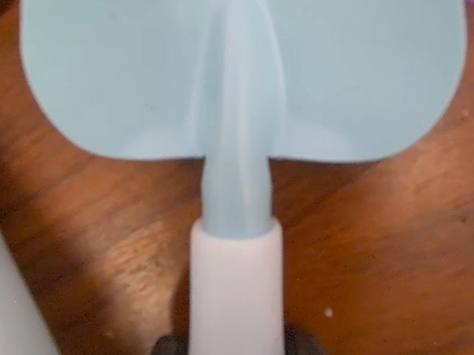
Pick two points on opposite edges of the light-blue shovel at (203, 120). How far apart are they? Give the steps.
Real size ~ 7.4 cm
Opposite edges: (51, 120), (436, 120)
Apparent size = 436 - 51 = 385 px
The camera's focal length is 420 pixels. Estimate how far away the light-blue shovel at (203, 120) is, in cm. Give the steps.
Depth = focal length * real size / apparent size = 420 * 7.4 / 385 = 8.1 cm
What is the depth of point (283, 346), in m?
0.077
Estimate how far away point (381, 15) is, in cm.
7.7
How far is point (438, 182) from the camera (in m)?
0.086
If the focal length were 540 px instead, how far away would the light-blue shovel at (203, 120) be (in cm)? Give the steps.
Depth = focal length * real size / apparent size = 540 * 7.4 / 385 = 10.4 cm
